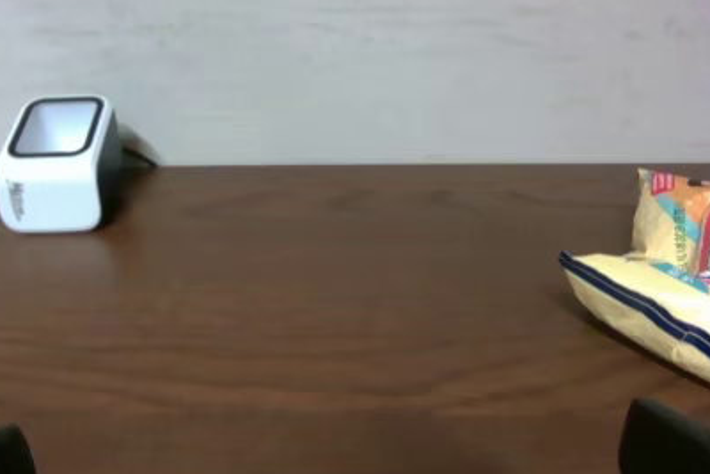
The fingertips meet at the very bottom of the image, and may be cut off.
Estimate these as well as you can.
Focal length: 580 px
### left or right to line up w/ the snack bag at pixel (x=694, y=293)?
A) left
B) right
B)

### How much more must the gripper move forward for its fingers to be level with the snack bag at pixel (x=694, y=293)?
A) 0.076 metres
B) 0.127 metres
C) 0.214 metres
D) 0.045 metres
C)

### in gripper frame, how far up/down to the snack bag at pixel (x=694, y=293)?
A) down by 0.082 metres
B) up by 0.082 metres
A)

